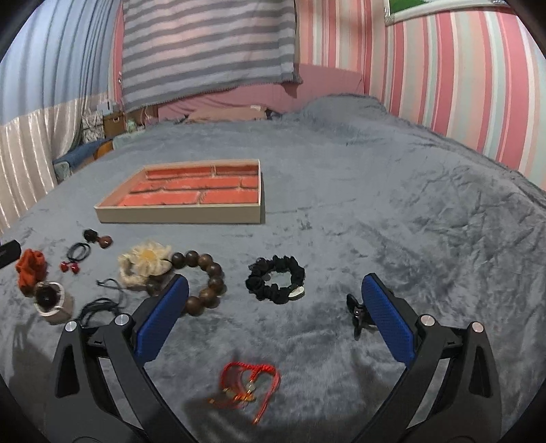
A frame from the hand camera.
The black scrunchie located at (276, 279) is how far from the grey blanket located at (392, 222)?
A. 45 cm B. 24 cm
B.

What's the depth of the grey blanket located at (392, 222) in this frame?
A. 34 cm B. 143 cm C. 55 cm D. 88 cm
A.

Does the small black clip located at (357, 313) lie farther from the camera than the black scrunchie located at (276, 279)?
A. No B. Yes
A.

